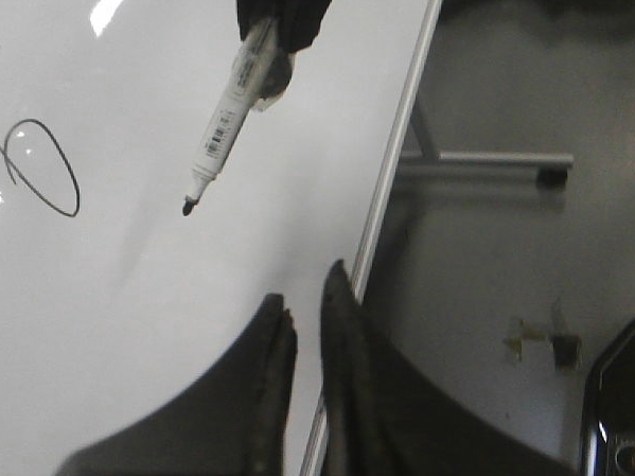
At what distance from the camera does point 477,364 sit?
3.535ft

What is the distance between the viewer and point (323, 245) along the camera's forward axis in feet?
1.473

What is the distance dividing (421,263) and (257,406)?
1174 mm

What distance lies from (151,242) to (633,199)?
42.54 inches

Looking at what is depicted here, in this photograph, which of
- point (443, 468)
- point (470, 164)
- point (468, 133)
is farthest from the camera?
point (468, 133)

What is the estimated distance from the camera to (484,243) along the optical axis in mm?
1186

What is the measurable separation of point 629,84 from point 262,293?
119.6 centimetres

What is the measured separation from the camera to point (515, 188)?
47.91 inches

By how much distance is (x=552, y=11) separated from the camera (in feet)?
4.562

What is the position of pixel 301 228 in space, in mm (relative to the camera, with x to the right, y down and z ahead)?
(-13, -8, 438)

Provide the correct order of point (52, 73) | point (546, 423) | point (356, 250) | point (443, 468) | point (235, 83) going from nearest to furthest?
point (443, 468), point (235, 83), point (52, 73), point (356, 250), point (546, 423)

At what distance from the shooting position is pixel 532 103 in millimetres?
1292

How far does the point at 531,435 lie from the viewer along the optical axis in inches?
38.79

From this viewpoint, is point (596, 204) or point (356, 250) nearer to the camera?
point (356, 250)

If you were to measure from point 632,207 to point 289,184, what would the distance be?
0.952 meters

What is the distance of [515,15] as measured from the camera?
1431 mm

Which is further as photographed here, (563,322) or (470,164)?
(470,164)

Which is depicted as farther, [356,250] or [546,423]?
[546,423]

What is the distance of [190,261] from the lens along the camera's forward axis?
0.379 metres

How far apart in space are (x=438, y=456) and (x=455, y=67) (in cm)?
150.3

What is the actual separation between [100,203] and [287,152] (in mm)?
160

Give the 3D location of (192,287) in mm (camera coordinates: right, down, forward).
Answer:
(-90, 36, 377)

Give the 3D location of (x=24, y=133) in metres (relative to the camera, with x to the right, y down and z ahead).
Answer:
(-0.186, -0.067, 0.328)
